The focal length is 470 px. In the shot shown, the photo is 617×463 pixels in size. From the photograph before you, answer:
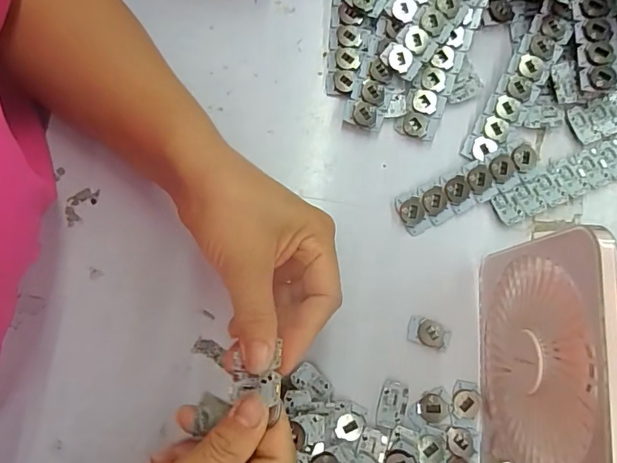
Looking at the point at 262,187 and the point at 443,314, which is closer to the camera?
the point at 262,187

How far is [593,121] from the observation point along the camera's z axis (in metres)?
0.35

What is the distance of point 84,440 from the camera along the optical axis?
308 mm

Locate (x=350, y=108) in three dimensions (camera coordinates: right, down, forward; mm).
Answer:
(31, -92, 347)

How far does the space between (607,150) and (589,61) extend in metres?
0.07

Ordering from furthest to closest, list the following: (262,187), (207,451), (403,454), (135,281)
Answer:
(135,281) → (403,454) → (262,187) → (207,451)

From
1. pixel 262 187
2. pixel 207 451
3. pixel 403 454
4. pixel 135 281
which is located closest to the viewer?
pixel 207 451

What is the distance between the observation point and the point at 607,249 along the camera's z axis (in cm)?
20.9

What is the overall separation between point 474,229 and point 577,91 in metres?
0.13

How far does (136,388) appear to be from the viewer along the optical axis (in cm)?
31.7

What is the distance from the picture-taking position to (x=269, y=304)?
24.4 centimetres

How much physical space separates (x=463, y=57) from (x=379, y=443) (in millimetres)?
283

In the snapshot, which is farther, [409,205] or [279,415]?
[409,205]

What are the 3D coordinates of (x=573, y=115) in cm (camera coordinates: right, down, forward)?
(20.1, -8.8, 35.3)

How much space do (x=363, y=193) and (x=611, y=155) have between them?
188 millimetres

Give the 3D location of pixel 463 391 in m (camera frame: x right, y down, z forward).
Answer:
(0.106, 0.109, 0.319)

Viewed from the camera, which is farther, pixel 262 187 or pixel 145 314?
pixel 145 314

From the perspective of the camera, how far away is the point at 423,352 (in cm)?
32.4

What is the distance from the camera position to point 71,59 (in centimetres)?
28.2

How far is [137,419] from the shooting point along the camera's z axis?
1.024ft

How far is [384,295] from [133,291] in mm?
179

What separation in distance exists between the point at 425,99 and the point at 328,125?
0.246 ft

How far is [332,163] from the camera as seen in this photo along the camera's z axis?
350 mm
